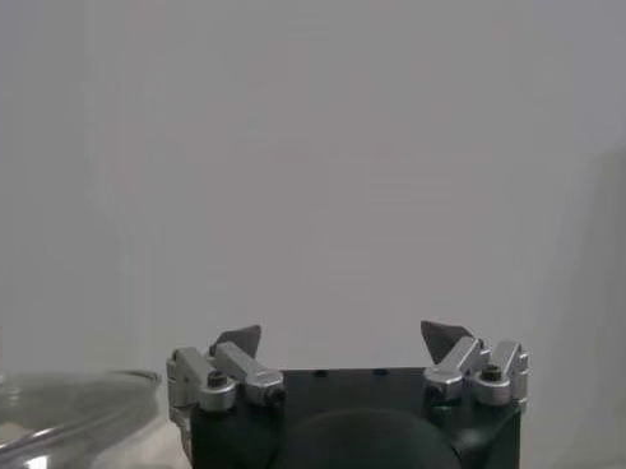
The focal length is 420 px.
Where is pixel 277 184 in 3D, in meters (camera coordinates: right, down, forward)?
(-0.049, -0.070, 0.589)

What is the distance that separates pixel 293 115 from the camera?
1.951 ft

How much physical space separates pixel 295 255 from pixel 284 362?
0.473 feet

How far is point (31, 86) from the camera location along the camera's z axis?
0.59m

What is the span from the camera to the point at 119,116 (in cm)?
59.1

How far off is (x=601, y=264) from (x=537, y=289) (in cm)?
10.6

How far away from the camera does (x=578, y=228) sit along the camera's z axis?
0.59 m

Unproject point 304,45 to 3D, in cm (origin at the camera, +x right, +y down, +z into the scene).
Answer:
(-1.2, -26.8, 59.9)

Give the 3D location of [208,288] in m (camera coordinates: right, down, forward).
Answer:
(-0.142, 0.074, 0.579)

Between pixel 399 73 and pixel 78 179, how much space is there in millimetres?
470

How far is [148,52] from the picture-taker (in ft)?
1.97

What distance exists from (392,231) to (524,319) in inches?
8.85

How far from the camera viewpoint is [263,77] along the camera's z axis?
59.7 centimetres

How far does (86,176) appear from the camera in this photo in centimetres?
58.5

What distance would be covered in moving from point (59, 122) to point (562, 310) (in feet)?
2.46

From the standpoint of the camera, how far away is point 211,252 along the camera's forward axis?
583 millimetres

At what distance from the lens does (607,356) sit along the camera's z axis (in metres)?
0.57

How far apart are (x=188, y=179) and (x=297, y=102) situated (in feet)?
0.61
